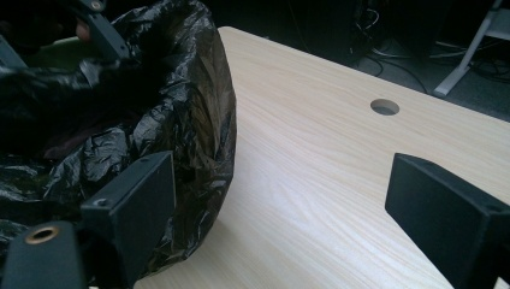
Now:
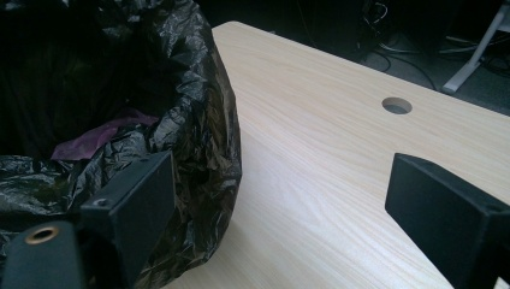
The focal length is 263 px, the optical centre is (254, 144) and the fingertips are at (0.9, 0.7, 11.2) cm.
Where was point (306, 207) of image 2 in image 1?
[295, 206]
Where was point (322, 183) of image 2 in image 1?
[312, 183]
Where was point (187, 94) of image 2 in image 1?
[169, 94]
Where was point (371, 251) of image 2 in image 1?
[358, 247]
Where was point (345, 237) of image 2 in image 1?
[333, 235]
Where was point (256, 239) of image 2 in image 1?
[246, 237]
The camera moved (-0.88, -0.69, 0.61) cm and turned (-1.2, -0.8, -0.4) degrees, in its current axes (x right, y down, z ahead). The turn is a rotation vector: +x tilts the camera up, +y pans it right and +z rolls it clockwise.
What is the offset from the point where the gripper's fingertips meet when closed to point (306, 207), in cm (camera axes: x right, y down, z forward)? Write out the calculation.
Match in image 1: (295, 206)
Lens distortion: small
Corrected for the turn = (295, 206) rotated by (1.2, 0.8, 0.4) degrees = (298, 201)
Shift in x = 298 - 306 = -8 px, too small to triangulate
Depth ≈ 33.7 cm
Right of the camera = (x - centre x) · depth / focal length = (306 - 254) · 33.7 / 263 = 6.7 cm
Down from the camera = (y - centre y) · depth / focal length = (207 - 144) · 33.7 / 263 = 8.1 cm
Offset = (right, down, depth) - fingertips = (6.7, 8.1, 33.7) - (0.9, 0.7, 11.2) = (5.8, 7.4, 22.5) cm
Between the fingers? no
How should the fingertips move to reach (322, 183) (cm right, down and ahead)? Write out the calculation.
Match in image 1: (312, 183)
Lens distortion: small
Corrected for the turn = (312, 183) rotated by (1.2, 0.8, 0.4) degrees = (315, 178)
Shift in x = 315 - 322 = -7 px, too small to triangulate
Depth ≈ 36.1 cm
Right of the camera = (x - centre x) · depth / focal length = (322 - 254) · 36.1 / 263 = 9.3 cm
Down from the camera = (y - centre y) · depth / focal length = (183 - 144) · 36.1 / 263 = 5.4 cm
Offset = (right, down, depth) - fingertips = (9.3, 5.4, 36.1) - (0.9, 0.7, 11.2) = (8.4, 4.7, 24.9) cm
Between the fingers? no
